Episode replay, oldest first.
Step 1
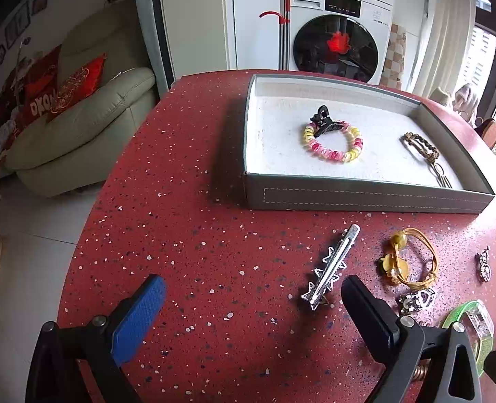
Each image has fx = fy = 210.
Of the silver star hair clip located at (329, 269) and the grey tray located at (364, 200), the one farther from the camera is the grey tray.
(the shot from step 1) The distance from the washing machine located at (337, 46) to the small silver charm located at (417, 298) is 125 centimeters.
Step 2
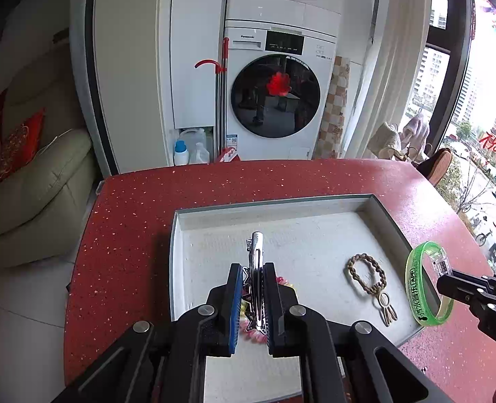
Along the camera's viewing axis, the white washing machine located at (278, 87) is 101 centimeters out.
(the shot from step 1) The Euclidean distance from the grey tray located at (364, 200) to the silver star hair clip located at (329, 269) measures 6 centimeters.
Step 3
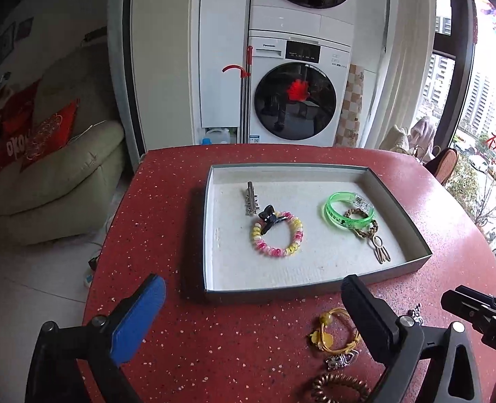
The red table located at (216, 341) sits 17 centimeters from the camera.
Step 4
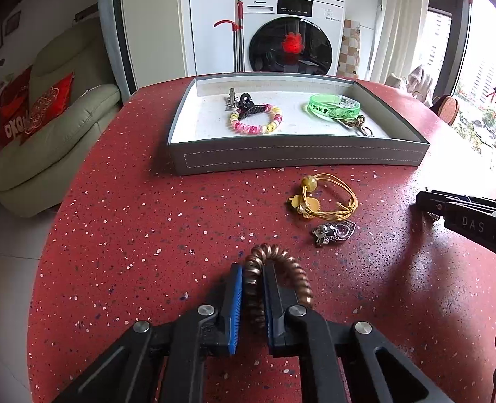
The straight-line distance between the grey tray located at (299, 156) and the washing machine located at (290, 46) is 117 centimeters.
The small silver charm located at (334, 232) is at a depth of 14 centimeters.
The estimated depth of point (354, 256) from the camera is 13 centimeters.
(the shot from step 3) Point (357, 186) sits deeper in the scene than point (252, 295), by 18 centimeters.
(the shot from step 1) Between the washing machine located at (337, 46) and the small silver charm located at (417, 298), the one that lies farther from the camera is the washing machine.
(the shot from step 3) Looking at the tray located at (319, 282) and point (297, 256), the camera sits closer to the tray located at (319, 282).
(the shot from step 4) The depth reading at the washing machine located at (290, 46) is 96 centimeters.
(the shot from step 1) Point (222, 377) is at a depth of 9 centimeters.
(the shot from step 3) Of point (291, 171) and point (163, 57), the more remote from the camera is point (163, 57).
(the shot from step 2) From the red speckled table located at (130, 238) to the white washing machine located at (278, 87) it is 105 centimeters.
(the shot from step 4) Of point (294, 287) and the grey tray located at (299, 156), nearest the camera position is point (294, 287).
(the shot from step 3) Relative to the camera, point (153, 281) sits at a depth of 10 centimeters.
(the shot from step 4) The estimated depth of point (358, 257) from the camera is 13 centimeters.
